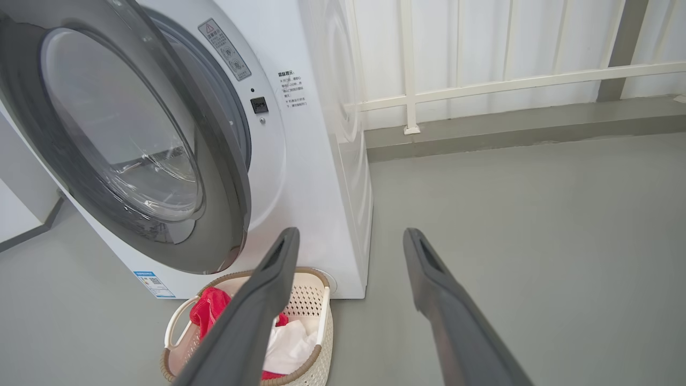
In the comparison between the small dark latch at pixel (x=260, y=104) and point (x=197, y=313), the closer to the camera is the small dark latch at pixel (x=260, y=104).
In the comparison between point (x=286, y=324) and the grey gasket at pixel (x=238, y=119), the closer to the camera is the grey gasket at pixel (x=238, y=119).
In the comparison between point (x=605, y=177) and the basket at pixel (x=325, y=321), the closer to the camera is the basket at pixel (x=325, y=321).
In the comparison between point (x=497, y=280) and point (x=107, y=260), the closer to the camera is point (x=497, y=280).
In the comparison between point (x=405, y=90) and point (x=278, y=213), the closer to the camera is point (x=278, y=213).
